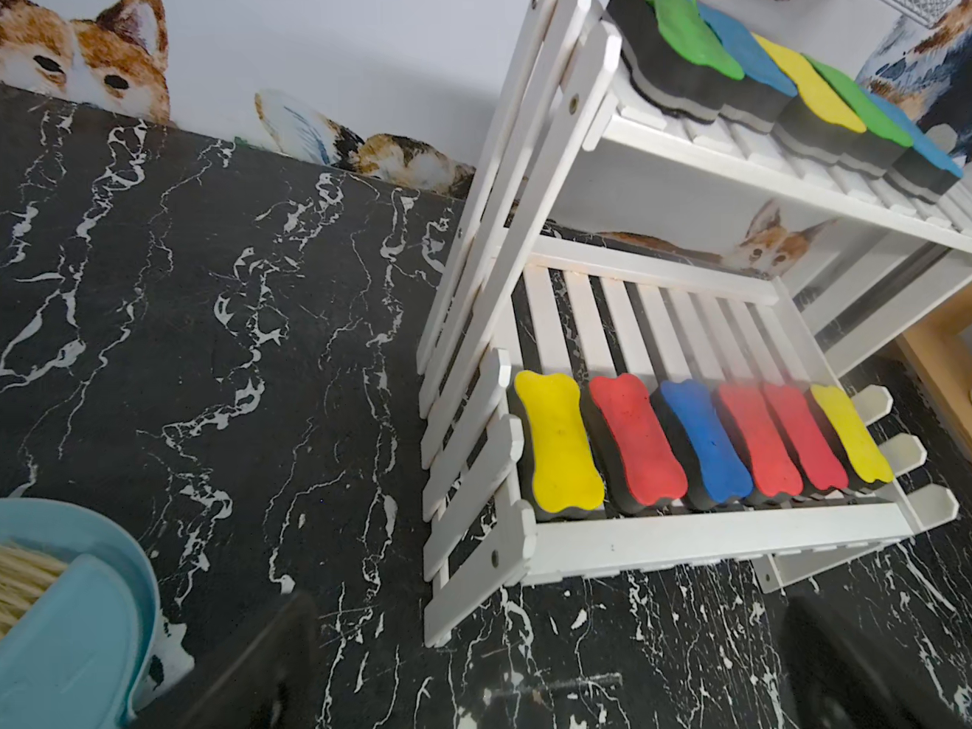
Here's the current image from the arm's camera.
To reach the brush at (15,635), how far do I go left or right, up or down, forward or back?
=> 24.8 cm to the left, 12.9 cm down, 8.3 cm forward.
